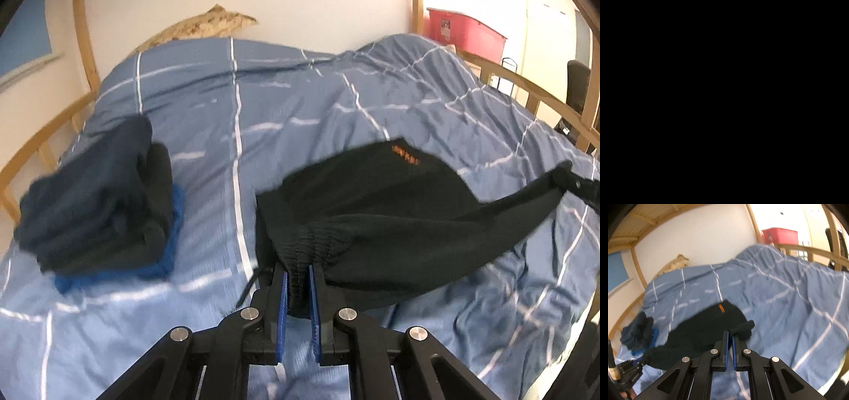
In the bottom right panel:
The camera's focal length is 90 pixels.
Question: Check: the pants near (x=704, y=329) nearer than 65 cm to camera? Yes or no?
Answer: yes

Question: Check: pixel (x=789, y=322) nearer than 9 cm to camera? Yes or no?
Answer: no

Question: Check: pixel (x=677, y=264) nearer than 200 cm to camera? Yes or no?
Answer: yes

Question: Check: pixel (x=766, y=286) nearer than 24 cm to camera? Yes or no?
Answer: no

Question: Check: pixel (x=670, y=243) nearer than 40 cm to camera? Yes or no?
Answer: no

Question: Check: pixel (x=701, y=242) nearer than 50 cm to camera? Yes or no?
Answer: no

